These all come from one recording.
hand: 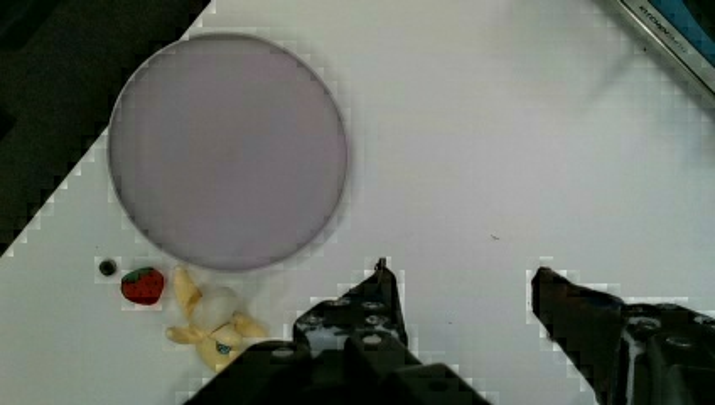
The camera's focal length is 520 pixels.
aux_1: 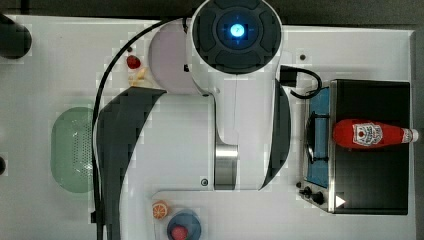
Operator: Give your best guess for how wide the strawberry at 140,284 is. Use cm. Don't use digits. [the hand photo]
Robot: Four centimetres
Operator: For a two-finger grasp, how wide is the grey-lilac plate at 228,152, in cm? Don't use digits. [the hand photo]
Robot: Twenty-two centimetres
